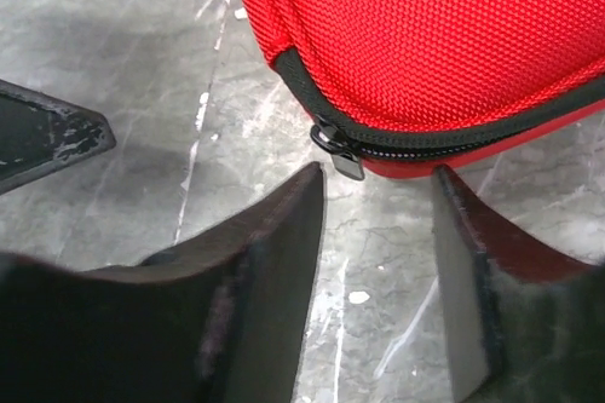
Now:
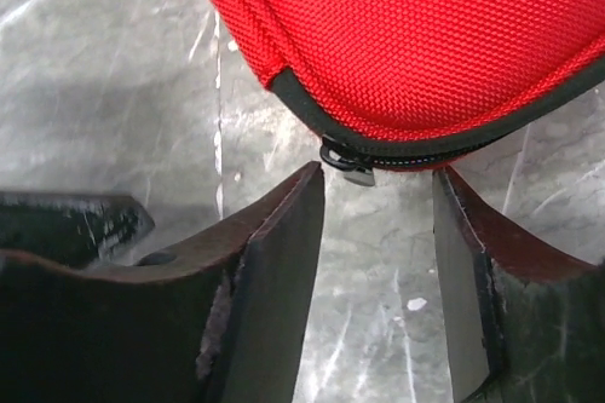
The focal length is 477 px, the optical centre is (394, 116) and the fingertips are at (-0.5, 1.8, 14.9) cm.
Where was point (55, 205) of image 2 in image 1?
[22, 96]
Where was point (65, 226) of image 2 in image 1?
[27, 119]
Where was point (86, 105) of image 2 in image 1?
[91, 42]
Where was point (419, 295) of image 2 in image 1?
[363, 289]
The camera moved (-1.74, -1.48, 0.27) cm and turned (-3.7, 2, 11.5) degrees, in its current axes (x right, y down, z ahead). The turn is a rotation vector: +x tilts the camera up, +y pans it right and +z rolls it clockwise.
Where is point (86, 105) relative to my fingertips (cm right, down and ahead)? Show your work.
In image 1: (91, 42)
Lens distortion: small
Corrected for the turn = (91, 42) rotated by (3.7, -2, -11.5) degrees = (52, 74)
Parallax in x = 52 - 86 = -34 px
Pixels from centre = 52 - 394 = -342 px
Depth = (focal length * move right - pixels from centre * move ahead) / parallax = (477 * (-1.74) - (-342) * 0.27) / (-34) = (-829.98 - (-92.34)) / (-34) = -737.64 / (-34) = 21.7 cm
Right of the camera: about -14.2 cm
Down from the camera: about -0.5 cm
Offset = (right, down, depth) - fingertips = (-14.2, -0.5, 21.7) - (-0.5, 1.8, 14.9) = (-13.7, -2.3, 6.8) cm
Between the fingers? no
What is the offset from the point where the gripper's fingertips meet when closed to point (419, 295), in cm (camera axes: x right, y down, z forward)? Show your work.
In image 1: (363, 289)
Lens distortion: small
Corrected for the turn = (363, 289) rotated by (3.7, -2, -11.5) degrees = (379, 260)
Parallax in x = 379 - 419 = -40 px
Pixels from centre = 379 - 394 = -15 px
Depth = (focal length * move right - pixels from centre * move ahead) / parallax = (477 * (-1.74) - (-15) * 0.27) / (-40) = (-829.98 - (-4.05)) / (-40) = -825.93 / (-40) = 20.6 cm
Right of the camera = (x - centre x) * depth / focal length = (419 - 394) * 20.6 / 477 = 1.1 cm
Down from the camera = (y - centre y) * depth / focal length = (295 - 116) * 20.6 / 477 = 7.7 cm
Offset = (right, down, depth) - fingertips = (1.1, 7.7, 20.6) - (-0.5, 1.8, 14.9) = (1.6, 5.9, 5.7) cm
Between the fingers? no
